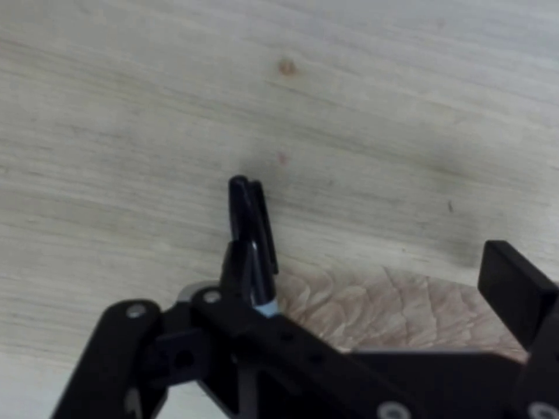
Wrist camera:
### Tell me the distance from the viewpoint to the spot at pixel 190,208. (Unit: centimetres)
Roughly 16.7 centimetres

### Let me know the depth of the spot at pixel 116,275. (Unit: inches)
Roughly 7.0 inches

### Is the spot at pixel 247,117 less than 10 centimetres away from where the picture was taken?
No

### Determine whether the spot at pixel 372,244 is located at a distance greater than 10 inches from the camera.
No

